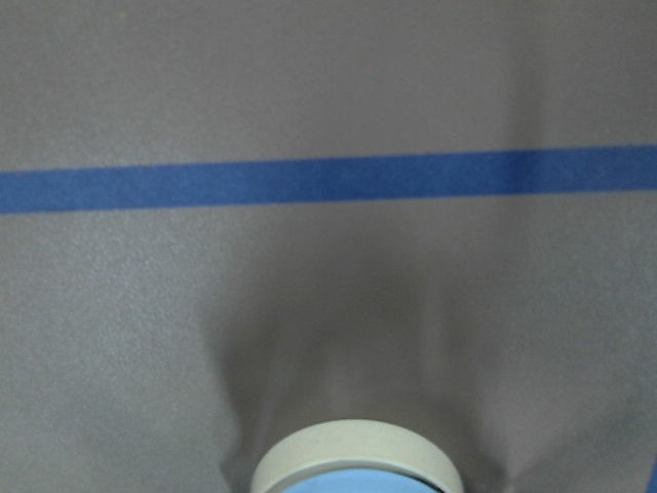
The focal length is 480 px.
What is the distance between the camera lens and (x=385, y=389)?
0.14m

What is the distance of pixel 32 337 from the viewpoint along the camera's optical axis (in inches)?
5.26

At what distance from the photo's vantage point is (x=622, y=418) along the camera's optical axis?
5.35 inches

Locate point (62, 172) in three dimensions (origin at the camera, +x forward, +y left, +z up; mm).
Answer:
(114, 64, 18)

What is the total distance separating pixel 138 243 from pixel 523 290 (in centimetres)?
9.9

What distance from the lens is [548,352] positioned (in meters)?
0.13

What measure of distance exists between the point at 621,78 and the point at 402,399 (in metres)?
0.10

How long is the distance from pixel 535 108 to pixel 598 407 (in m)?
0.09

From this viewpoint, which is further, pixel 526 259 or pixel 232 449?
pixel 232 449

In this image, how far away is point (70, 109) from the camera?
0.11 meters

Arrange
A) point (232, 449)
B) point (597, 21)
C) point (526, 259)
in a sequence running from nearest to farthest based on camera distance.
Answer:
1. point (597, 21)
2. point (526, 259)
3. point (232, 449)

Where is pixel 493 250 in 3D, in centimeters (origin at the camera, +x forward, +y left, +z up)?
(11.8, -4.1, 0.0)

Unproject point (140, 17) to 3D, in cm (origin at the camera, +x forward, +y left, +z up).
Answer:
(10.0, 4.0, 4.9)

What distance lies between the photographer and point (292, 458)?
5.10 inches

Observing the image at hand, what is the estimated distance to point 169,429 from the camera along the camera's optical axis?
0.14 meters

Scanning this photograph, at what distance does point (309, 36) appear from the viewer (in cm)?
10.0

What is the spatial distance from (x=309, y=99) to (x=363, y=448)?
9.0cm

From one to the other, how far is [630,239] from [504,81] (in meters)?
0.05

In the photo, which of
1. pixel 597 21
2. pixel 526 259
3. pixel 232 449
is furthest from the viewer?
pixel 232 449

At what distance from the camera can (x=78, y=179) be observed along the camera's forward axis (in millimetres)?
115

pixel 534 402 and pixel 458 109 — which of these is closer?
pixel 458 109

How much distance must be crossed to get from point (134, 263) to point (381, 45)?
0.08 metres

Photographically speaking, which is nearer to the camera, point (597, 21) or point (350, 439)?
point (597, 21)
